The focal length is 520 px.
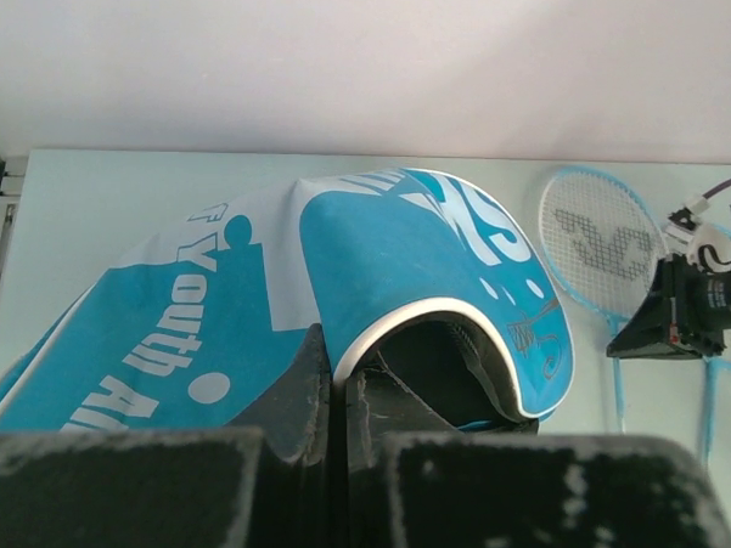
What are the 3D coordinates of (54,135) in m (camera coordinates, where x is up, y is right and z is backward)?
(0.162, -0.364, -0.592)

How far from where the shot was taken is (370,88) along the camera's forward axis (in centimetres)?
61.9

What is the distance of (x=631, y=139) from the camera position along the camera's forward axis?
2.584 ft

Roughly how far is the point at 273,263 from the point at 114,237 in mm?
493

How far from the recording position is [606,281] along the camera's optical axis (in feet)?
2.24

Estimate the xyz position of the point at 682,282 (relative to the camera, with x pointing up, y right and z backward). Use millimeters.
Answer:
(-9, 323, -540)

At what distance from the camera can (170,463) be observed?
0.108ft

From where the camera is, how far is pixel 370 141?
0.69 metres

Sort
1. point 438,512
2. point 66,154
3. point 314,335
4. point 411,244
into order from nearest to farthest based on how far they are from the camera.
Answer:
point 438,512 < point 314,335 < point 411,244 < point 66,154

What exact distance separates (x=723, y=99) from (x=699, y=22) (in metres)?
0.17

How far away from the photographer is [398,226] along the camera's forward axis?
150 millimetres

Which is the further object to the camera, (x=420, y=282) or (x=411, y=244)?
(x=411, y=244)

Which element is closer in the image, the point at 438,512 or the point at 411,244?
the point at 438,512

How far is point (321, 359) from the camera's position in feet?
0.37

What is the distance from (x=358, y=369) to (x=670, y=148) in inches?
34.99

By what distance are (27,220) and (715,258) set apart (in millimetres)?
744

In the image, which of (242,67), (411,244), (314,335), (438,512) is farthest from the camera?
(242,67)

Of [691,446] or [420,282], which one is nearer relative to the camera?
[420,282]

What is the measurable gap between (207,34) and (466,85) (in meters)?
0.31

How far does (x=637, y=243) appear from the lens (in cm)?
73.2

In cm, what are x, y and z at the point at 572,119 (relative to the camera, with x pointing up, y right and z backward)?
(21.4, 28.5, -73.0)

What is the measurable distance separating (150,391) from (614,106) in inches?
29.42

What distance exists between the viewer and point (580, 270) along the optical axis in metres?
0.68
